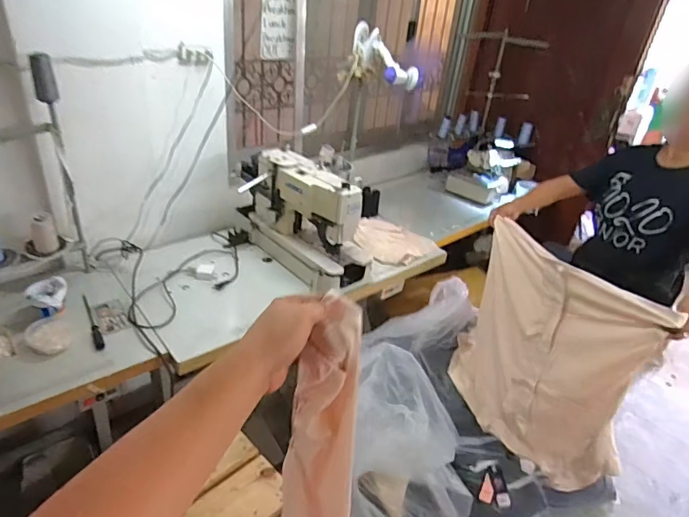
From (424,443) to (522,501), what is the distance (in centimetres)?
49.0

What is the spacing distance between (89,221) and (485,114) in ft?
7.170

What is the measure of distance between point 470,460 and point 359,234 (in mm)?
877

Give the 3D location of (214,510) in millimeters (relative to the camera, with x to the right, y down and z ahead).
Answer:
(-318, 616, 1100)

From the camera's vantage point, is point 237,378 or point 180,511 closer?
point 180,511

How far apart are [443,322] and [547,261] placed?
43.6cm

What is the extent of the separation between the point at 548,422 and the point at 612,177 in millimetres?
809

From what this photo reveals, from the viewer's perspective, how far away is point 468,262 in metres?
2.594

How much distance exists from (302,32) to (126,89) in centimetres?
84.7

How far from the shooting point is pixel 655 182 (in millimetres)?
1482

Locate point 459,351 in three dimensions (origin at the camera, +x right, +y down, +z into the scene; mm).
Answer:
(408, 336, 1706)

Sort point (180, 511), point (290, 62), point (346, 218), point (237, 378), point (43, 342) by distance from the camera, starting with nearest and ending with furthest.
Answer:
point (180, 511) < point (237, 378) < point (43, 342) < point (346, 218) < point (290, 62)

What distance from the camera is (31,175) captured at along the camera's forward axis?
4.433ft

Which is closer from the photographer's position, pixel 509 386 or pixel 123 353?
pixel 123 353

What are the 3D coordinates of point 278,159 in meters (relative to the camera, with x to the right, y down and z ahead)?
(-0.223, -0.331, 1.529)

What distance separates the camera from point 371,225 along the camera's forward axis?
183.7 cm

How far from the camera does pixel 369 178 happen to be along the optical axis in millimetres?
2897

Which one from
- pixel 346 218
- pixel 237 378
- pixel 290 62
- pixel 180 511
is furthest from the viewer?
pixel 290 62

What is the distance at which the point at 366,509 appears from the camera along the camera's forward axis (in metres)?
1.267

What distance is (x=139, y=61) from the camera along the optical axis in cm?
140.5

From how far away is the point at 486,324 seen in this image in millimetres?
1616

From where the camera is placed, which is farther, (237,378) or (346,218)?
(346,218)

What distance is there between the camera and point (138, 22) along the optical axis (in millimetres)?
1355
